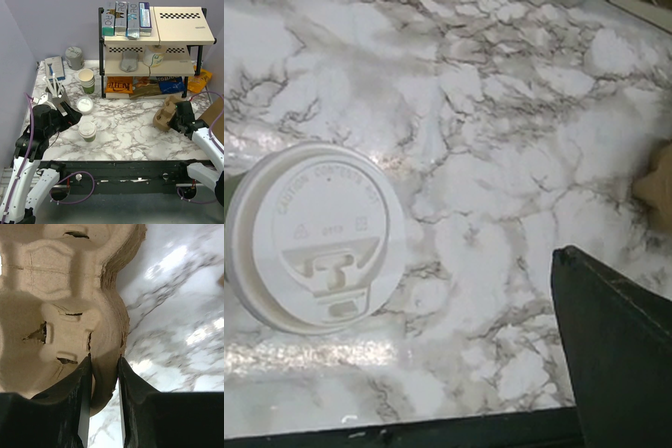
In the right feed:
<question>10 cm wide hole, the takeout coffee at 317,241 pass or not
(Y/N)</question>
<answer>Y</answer>
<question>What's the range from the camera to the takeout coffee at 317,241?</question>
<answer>26.4 cm</answer>
